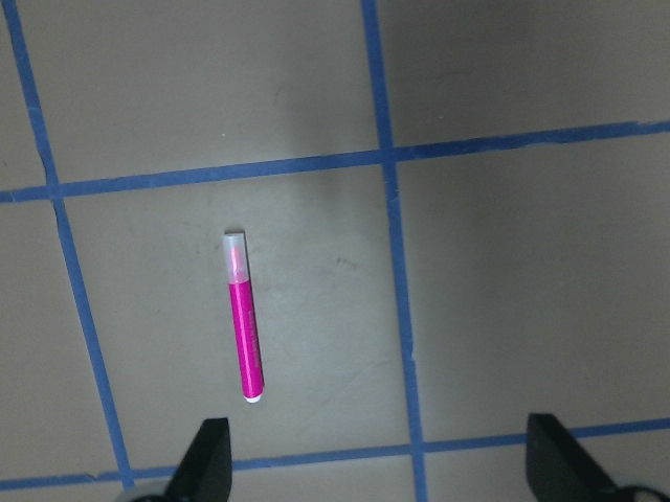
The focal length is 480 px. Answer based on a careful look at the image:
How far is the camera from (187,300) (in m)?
0.358

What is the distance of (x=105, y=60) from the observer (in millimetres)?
321

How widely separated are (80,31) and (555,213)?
1.126 ft

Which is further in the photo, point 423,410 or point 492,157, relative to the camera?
point 423,410

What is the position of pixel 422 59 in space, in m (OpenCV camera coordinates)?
(0.054, -0.124, 0.315)

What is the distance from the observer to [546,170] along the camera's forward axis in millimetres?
330

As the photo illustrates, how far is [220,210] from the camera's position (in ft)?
1.117

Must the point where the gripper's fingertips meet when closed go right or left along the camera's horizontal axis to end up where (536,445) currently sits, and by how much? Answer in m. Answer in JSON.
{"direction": "right", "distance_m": 0.044}

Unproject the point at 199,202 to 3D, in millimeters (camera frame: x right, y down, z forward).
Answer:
(-98, -34, 340)

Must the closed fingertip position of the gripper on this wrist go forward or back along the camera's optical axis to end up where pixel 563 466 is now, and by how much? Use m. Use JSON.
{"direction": "back", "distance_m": 0.039}

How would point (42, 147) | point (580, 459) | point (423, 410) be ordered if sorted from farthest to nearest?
point (423, 410), point (42, 147), point (580, 459)

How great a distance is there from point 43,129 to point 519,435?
41.6 centimetres

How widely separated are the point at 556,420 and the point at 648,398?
0.299m

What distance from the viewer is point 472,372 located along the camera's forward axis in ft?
1.200

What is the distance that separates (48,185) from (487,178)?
306 mm

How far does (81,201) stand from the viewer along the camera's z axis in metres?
0.343

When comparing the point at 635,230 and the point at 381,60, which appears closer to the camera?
the point at 381,60

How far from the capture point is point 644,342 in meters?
0.360

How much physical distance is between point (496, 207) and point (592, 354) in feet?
0.448

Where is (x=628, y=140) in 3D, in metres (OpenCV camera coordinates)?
(0.195, -0.074, 0.326)

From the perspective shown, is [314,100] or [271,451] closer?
[314,100]

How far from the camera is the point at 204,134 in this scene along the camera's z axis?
0.328 m

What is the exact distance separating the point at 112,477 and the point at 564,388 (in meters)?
0.369

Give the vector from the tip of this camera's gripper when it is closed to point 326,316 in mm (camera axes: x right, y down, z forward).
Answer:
(-22, -10, 195)

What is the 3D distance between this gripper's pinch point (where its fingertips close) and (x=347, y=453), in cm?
24.6

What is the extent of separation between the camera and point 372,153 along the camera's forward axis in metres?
0.328

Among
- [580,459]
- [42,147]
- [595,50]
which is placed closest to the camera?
[580,459]
